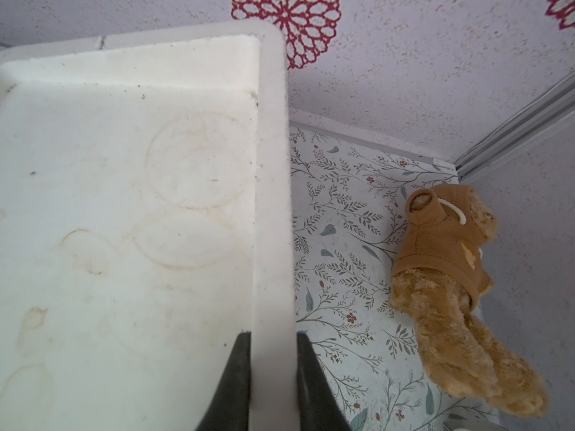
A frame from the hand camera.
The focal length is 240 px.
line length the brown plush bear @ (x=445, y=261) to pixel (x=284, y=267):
332 mm
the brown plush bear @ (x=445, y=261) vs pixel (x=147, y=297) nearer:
pixel (x=147, y=297)
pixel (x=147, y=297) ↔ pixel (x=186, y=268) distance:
21 mm
